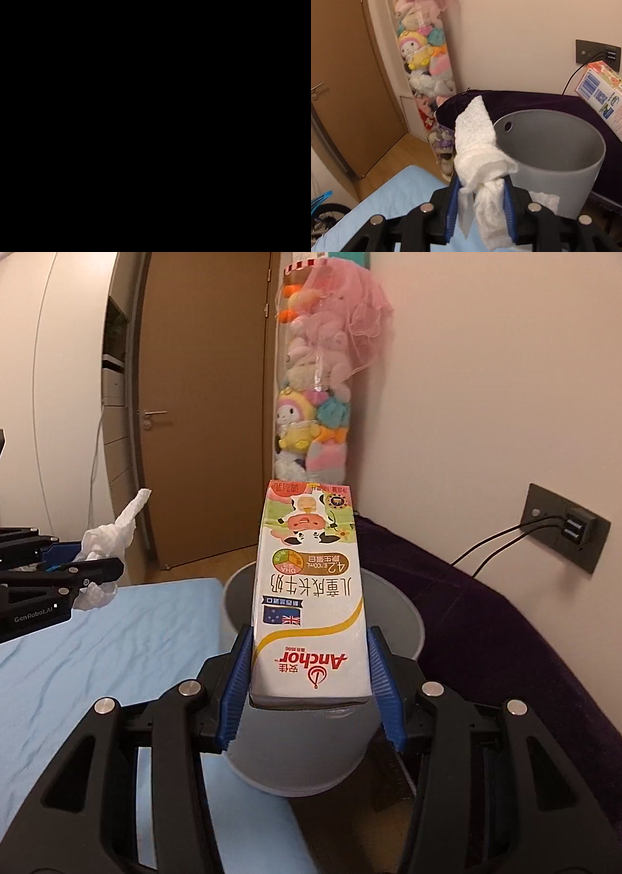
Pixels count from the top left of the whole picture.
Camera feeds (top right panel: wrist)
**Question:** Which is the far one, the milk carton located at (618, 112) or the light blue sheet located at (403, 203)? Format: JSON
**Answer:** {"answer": "light blue sheet"}

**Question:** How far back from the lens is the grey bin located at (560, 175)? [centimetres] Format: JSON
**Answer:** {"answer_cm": 18.7}

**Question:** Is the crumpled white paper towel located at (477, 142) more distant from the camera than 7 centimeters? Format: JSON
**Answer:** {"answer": true}

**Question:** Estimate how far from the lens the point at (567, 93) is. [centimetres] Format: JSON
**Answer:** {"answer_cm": 56.2}

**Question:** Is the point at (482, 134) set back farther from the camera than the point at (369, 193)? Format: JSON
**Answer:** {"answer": false}

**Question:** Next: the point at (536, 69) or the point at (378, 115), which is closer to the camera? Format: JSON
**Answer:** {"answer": "point at (536, 69)"}

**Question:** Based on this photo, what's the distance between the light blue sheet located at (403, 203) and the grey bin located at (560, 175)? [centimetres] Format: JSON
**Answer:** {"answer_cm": 52.6}

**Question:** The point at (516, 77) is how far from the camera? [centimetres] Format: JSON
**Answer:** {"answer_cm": 69.6}

